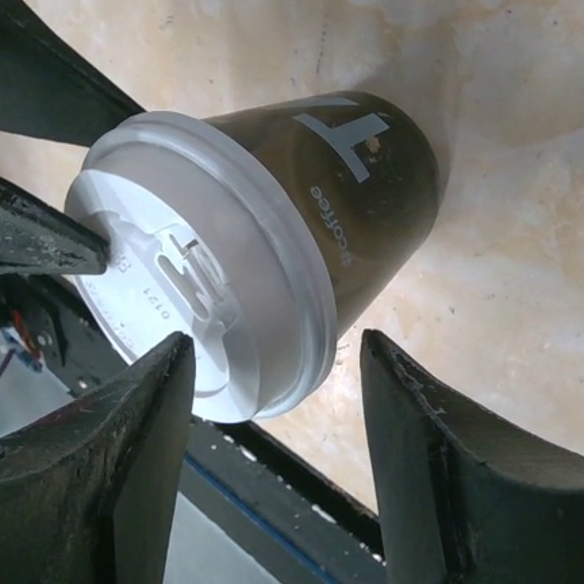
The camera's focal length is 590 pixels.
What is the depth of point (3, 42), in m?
0.161
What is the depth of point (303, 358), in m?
0.140
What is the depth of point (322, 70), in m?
0.219
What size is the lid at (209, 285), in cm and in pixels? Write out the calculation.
True size ≈ 8.3 cm
Opposite edges: (108, 133), (291, 407)
Size in pixels = √((291 - 108)² + (407 - 133)²) = 329 px
